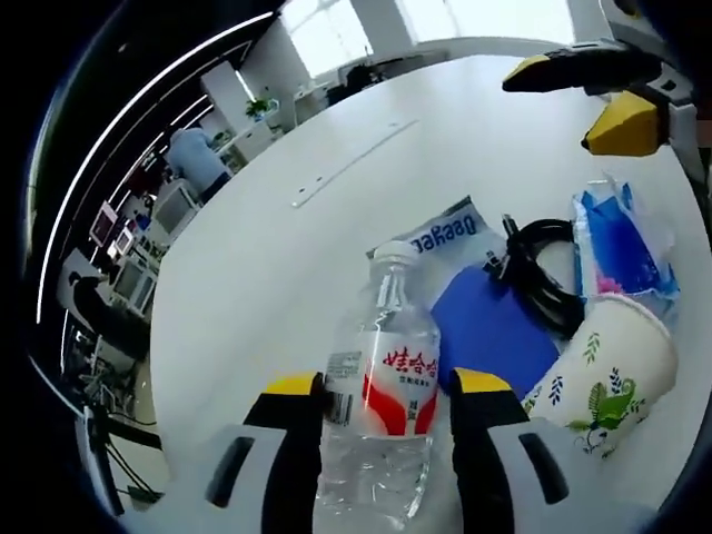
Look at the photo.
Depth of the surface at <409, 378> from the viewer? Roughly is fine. 99 mm.
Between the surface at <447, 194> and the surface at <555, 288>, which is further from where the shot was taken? The surface at <447, 194>.
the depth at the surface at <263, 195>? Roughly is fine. 422 mm.
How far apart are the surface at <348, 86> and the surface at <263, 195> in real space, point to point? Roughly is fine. 2282 mm.
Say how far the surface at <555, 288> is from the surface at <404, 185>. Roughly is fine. 205 mm.
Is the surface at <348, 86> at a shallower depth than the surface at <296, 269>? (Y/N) N.
